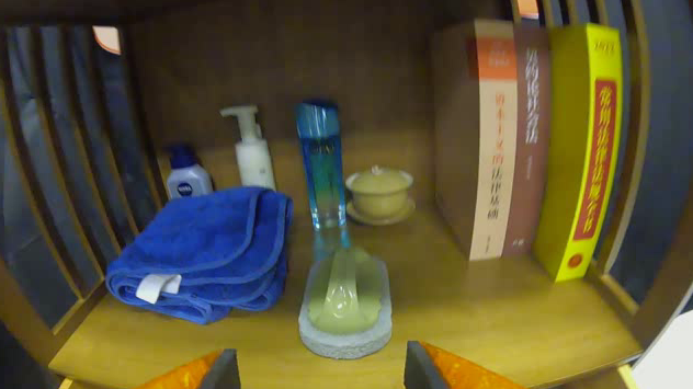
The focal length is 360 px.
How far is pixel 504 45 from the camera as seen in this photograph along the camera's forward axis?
0.997 feet

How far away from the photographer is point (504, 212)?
37.7 centimetres

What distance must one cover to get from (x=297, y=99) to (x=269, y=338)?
38.2cm

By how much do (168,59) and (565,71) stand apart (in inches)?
21.33

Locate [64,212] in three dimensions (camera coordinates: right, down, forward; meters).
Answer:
(-0.330, 0.019, 0.327)

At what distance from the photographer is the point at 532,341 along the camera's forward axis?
0.265 metres

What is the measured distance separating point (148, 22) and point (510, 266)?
2.159 feet

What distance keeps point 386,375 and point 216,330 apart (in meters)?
0.173

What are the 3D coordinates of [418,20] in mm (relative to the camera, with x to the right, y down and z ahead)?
(110, -293, 463)

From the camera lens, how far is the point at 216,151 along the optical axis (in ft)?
1.798

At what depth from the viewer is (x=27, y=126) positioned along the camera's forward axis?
26.8cm

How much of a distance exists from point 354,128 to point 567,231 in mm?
342

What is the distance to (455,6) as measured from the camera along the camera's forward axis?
447mm

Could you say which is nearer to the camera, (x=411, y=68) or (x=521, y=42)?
(x=521, y=42)

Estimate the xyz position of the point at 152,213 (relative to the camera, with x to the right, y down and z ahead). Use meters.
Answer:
(-0.318, 0.032, 0.532)

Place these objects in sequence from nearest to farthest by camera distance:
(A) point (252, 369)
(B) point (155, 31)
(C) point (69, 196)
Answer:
1. (A) point (252, 369)
2. (C) point (69, 196)
3. (B) point (155, 31)

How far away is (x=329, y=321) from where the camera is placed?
27.6 cm

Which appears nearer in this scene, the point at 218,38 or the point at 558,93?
the point at 558,93

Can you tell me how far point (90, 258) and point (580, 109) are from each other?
0.579 m

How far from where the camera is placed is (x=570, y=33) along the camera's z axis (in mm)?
255

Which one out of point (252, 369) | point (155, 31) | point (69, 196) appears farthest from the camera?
point (155, 31)

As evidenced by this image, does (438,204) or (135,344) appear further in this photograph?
(438,204)

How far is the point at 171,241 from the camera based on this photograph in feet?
1.180
